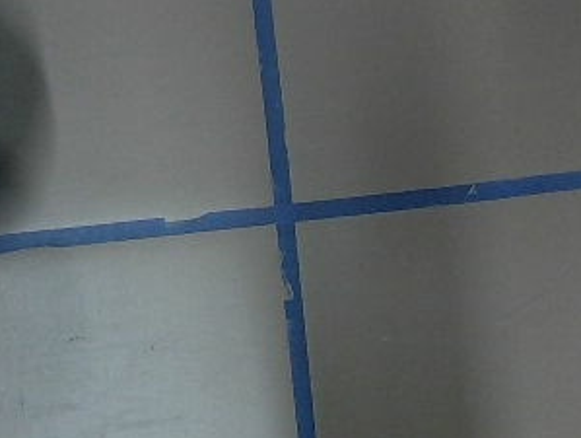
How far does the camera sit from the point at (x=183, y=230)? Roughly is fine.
around 486 millimetres
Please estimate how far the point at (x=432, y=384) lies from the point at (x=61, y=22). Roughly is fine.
around 277 millimetres
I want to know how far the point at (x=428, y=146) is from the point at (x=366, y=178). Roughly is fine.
around 37 millimetres
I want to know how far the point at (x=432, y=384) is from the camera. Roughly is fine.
around 495 millimetres
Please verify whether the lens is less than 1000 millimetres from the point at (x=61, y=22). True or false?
true
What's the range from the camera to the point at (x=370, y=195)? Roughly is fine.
around 490 millimetres
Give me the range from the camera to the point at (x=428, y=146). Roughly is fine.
around 490 millimetres
